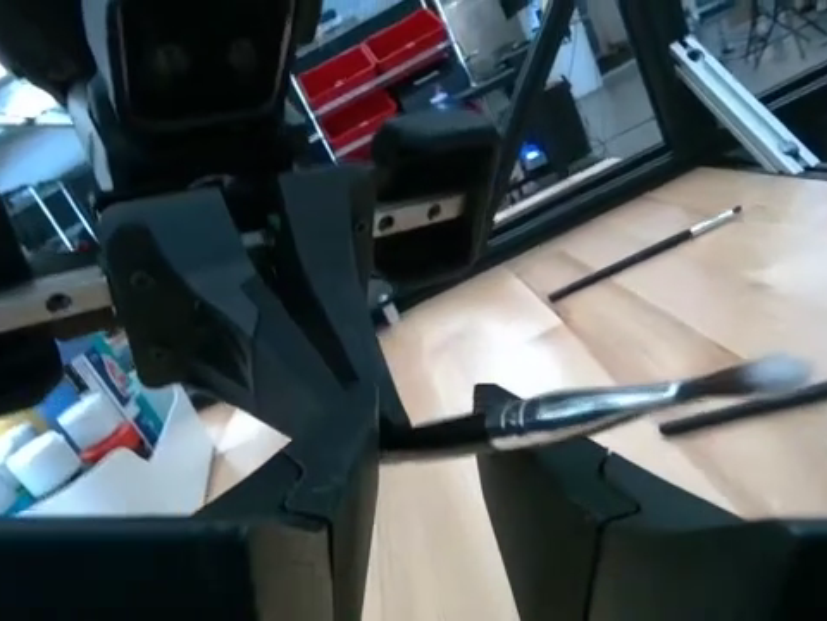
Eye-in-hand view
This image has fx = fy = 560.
Suppose the camera were aimed squarely at the thin paintbrush at x=708, y=225. Which way, right or left, should it pan to center the brush at x=509, y=423?
left
To wedge a folded napkin into the gap between the thin paintbrush at x=708, y=225 and the brush at x=509, y=423, which side of the thin paintbrush at x=708, y=225 should it go against, from the camera's view: right or left?
left
